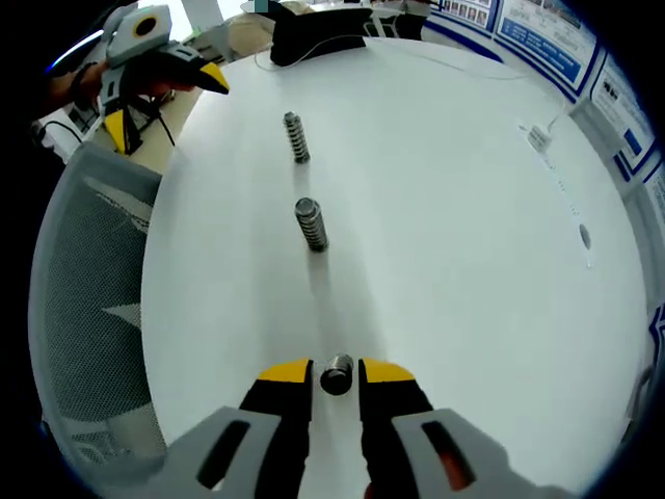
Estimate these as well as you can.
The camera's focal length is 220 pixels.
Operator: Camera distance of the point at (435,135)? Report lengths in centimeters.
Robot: Approximately 21.5 cm.
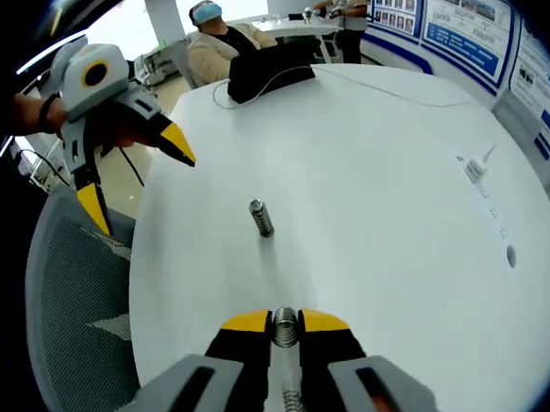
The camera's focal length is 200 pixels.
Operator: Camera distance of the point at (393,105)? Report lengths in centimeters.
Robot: Approximately 35.1 cm.
